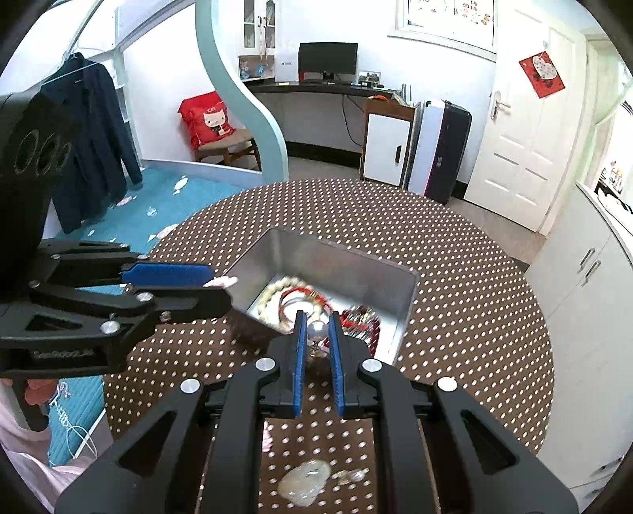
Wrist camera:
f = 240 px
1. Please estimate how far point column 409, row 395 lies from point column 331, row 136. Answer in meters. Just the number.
2.39
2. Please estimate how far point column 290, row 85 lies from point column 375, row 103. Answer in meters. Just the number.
0.71
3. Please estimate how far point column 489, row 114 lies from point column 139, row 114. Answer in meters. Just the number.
2.47
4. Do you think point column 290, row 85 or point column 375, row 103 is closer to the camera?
point column 375, row 103
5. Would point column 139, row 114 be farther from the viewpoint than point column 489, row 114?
No.
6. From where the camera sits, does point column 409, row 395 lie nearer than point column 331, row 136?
Yes.
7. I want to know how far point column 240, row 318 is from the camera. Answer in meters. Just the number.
0.17
